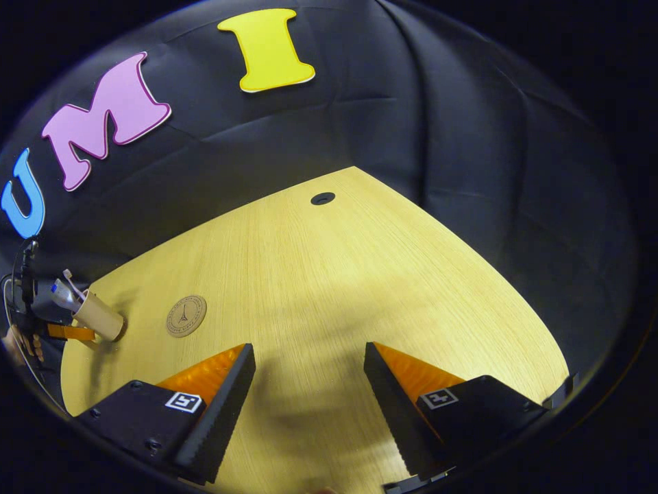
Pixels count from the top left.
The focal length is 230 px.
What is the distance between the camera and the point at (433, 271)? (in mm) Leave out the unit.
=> 253
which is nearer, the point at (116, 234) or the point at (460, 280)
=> point at (460, 280)
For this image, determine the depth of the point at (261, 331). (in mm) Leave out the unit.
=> 243
